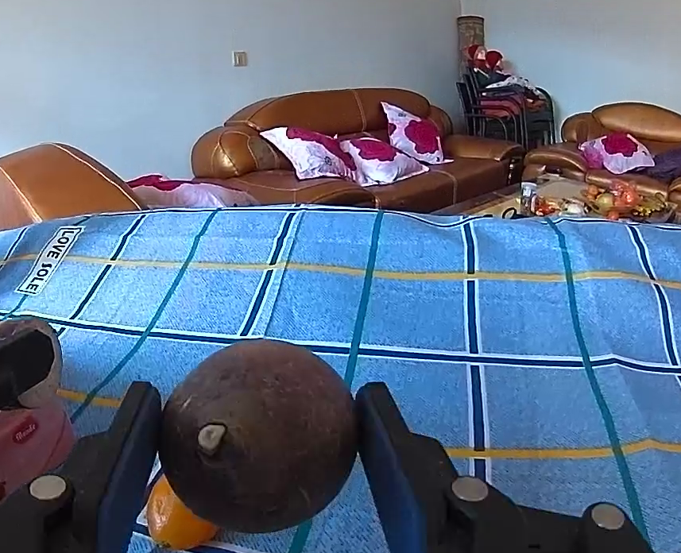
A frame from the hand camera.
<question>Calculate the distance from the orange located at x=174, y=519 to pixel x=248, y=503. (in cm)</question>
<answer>Approximately 10.4 centimeters</answer>
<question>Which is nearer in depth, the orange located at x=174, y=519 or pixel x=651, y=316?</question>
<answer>The orange located at x=174, y=519</answer>
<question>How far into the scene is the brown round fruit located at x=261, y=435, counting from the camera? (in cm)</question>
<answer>Approximately 9.4 centimeters</answer>
